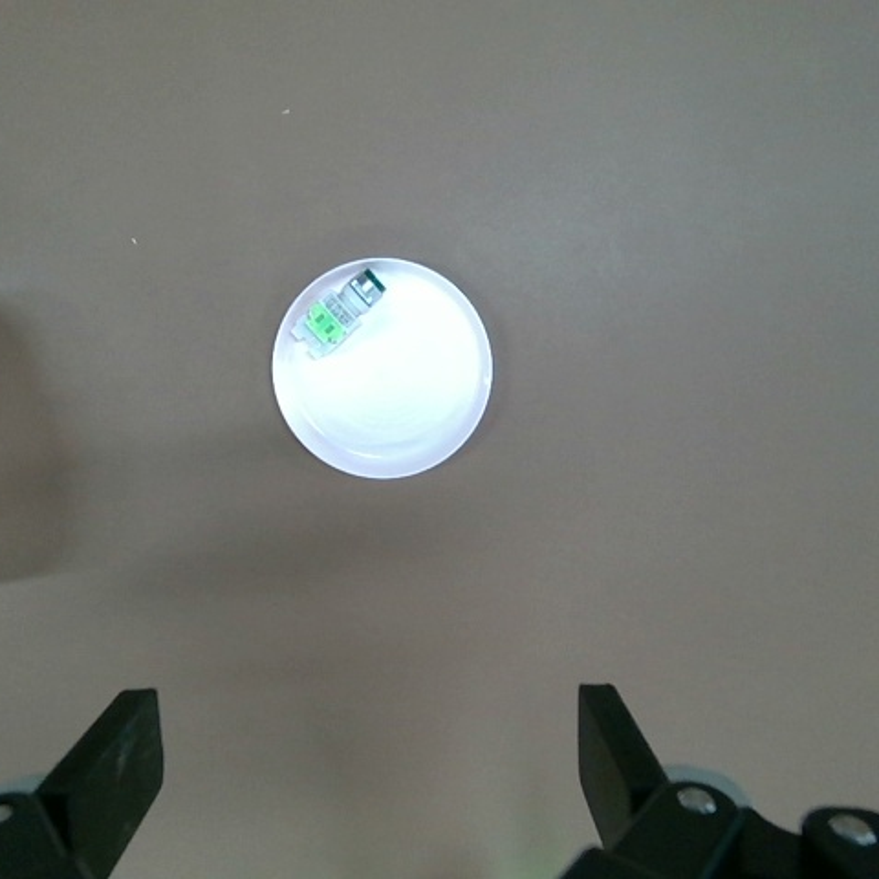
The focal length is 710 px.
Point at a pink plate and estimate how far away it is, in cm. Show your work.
Pixel: (412, 412)
Edge pixels: (271, 368), (493, 368)
Size in pixels = 493 − 271 = 222 px
Actual size ≈ 18.7 cm
Depth = focal length × actual size ÷ size in pixels = 710 × 18.7 ÷ 222 = 59.8 cm
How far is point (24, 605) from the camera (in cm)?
65.9
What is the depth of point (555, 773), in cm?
67.2
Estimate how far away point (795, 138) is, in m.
0.572
